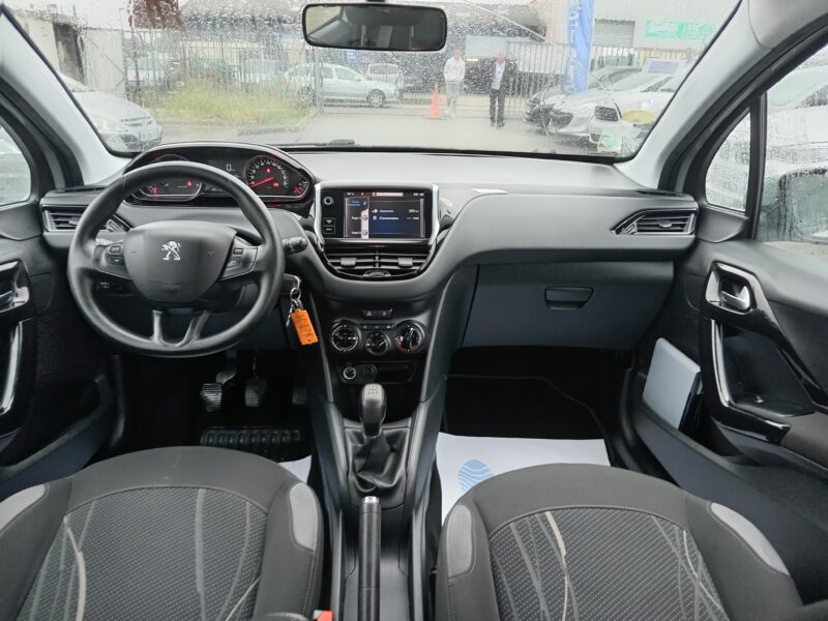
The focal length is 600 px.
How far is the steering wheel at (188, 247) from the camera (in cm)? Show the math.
Opposite edges: (66, 261), (284, 261)
Real size ≈ 36.8 cm
Size in pixels = 284 - 66 = 218 px
Depth = focal length * real size / size in pixels = 600 * 36.8 / 218 = 101.3 cm
